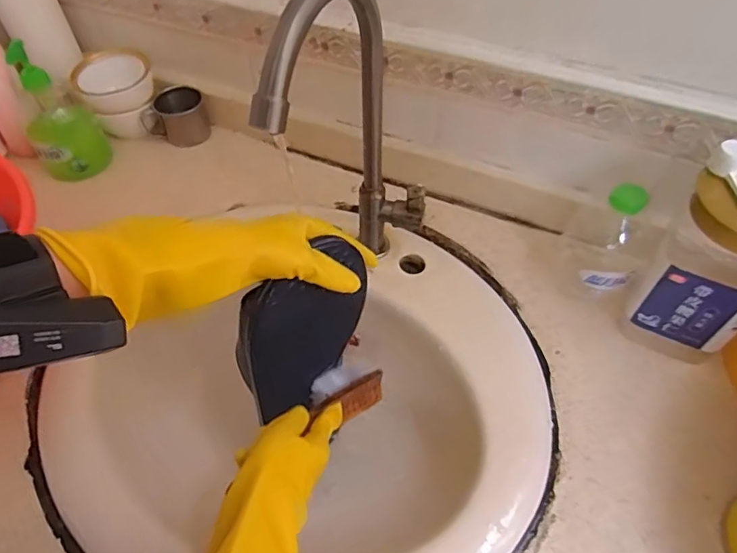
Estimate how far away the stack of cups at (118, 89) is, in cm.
71.9
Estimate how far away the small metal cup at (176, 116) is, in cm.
72.4
